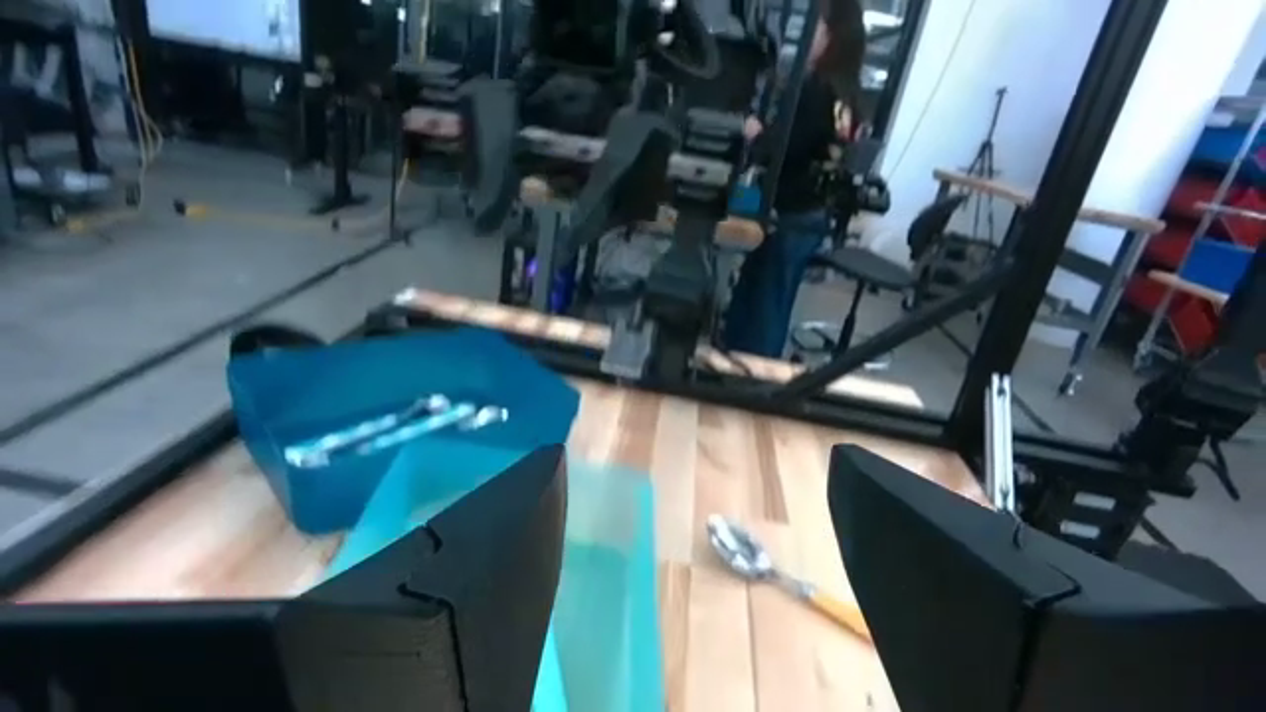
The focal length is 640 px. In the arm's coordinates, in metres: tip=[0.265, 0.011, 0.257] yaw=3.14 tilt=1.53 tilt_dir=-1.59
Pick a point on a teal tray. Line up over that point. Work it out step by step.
Teal tray: pixel (600, 673)
Where the gripper would land: below the image
Gap right in the image ≈ 0.017 m
Gap up in the image ≈ 0.195 m
Image right, in the arm's axes = (cos(yaw), sin(yaw)) = (cos(3.14), sin(3.14)) = (-1.000, 0.002)
Image up, in the arm's axes = (-sin(yaw), cos(yaw)) = (-0.002, -1.000)
Move = gap right × image right + gap up × image up = 0.017 × (-1.000, 0.002) + 0.195 × (-0.002, -1.000) = (-0.017, -0.195) m
Target = tip + move = (0.265, 0.011) + (-0.017, -0.195) = (0.248, -0.184) m
Length of the move = √((-0.017)² + (-0.195)²) = 0.196 m
Lined up to begin with (within 0.02 m)? 0.196 ≥ 0.02, so no
